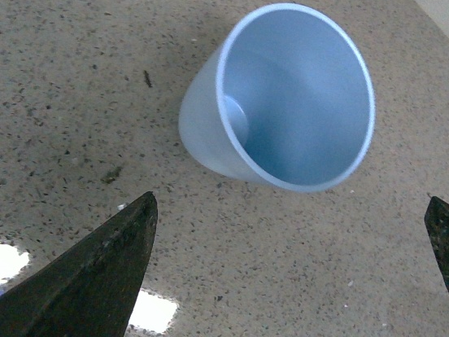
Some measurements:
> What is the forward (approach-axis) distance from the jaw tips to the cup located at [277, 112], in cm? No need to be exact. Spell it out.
eleven centimetres
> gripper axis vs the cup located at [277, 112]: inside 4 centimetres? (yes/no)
yes
